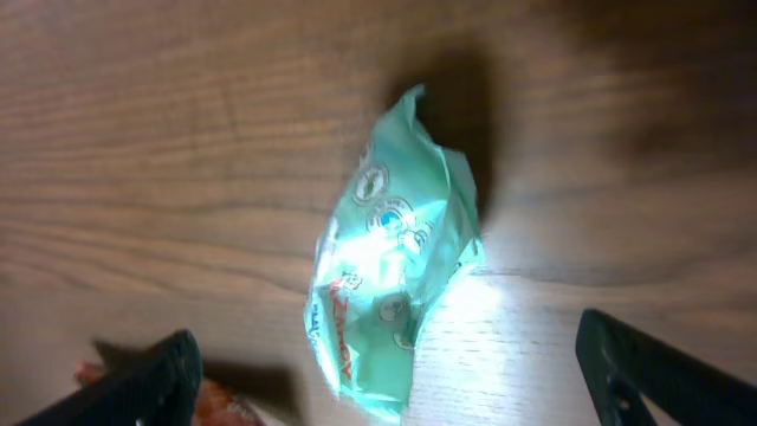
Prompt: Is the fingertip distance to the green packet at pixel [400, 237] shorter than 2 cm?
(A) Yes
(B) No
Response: (B)

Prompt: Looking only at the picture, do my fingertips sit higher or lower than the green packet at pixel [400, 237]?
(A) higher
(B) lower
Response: (B)

